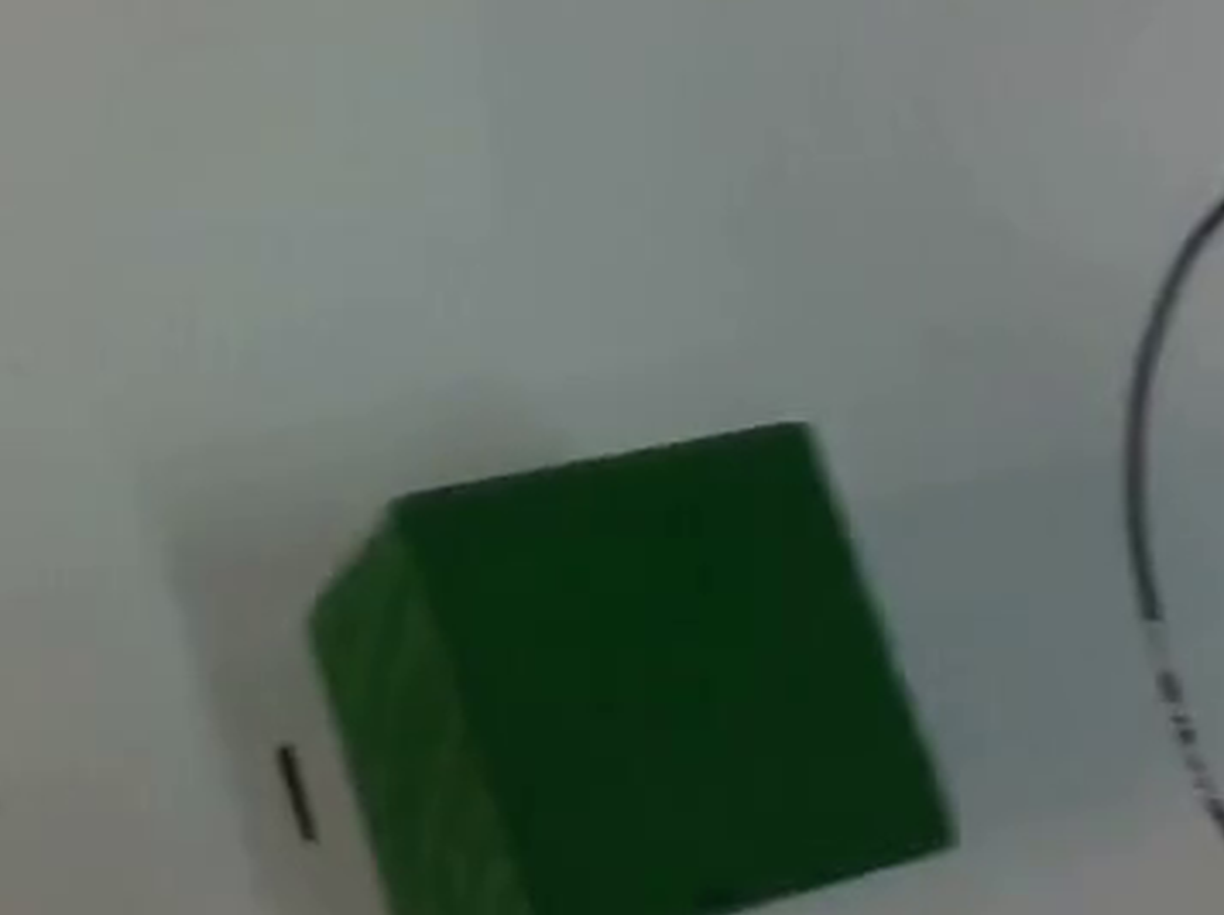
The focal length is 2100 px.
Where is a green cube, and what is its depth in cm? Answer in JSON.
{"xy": [622, 700], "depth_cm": 21.4}
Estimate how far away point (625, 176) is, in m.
0.298
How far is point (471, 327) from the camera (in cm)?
28.3
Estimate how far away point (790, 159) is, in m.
0.308
